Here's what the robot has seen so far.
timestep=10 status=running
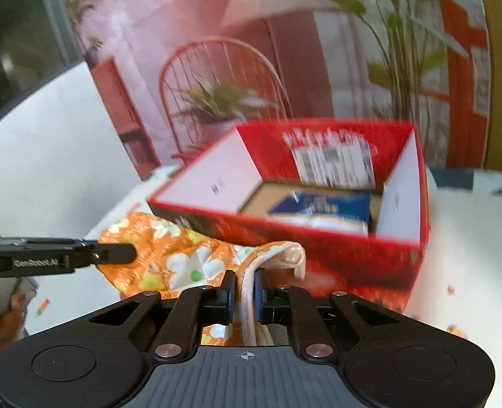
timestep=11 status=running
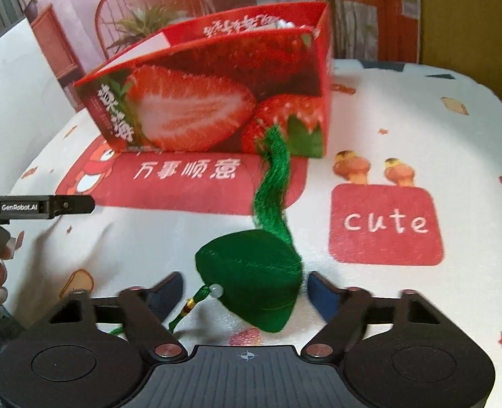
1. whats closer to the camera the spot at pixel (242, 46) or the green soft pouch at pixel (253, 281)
green soft pouch at pixel (253, 281)
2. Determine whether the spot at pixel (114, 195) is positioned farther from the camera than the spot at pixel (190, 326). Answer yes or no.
yes
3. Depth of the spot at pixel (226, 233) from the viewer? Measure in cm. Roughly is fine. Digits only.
21
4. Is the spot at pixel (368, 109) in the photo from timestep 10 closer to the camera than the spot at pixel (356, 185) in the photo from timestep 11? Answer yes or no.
no
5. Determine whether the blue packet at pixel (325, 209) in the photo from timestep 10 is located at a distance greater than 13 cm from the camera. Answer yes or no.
yes
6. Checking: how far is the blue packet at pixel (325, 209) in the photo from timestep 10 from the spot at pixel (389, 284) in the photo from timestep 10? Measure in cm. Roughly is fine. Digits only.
15
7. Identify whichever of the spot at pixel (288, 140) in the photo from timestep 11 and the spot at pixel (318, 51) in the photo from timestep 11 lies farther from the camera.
spot at pixel (288, 140) in the photo from timestep 11
